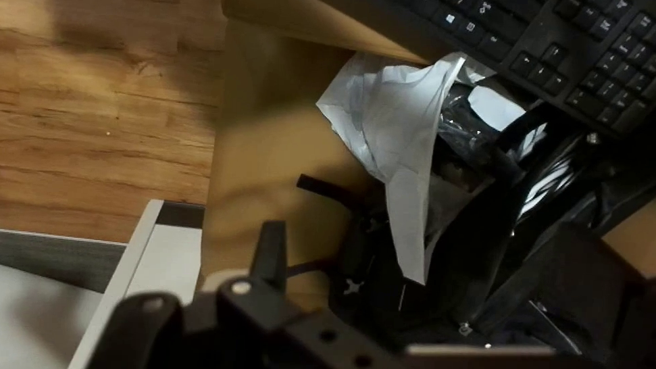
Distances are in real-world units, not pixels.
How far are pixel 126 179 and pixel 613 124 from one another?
1220 millimetres

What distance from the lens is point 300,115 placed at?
0.765 metres

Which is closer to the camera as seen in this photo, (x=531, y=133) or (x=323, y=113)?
(x=531, y=133)

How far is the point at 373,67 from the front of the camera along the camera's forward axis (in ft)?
1.944

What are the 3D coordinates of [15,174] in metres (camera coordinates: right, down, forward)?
(-0.845, -0.027, 1.340)

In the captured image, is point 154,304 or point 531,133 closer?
point 154,304

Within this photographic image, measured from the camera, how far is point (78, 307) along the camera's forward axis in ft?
4.557

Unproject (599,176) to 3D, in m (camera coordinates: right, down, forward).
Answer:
(0.280, -0.008, 0.513)

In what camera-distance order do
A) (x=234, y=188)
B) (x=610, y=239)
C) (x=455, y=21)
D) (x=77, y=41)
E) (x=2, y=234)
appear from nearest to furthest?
(x=455, y=21) → (x=610, y=239) → (x=234, y=188) → (x=77, y=41) → (x=2, y=234)

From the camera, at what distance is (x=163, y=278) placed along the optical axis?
47.87 inches

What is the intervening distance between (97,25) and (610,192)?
3.668 ft

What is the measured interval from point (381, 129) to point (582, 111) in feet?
0.679

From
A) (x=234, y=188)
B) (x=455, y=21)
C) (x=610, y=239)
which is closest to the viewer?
(x=455, y=21)

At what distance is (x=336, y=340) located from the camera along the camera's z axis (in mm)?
90

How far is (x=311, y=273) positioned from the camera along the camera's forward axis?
936 mm

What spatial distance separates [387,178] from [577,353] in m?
0.334

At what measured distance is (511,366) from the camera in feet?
0.303

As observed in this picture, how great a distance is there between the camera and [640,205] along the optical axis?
1.749 feet

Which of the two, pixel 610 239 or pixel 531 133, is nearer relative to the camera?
pixel 531 133

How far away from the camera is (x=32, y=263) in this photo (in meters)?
1.478

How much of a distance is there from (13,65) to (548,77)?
121.7 centimetres

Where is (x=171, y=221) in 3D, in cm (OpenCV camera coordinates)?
(-43.4, 10.2, 137.6)

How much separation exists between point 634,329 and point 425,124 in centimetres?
41.8
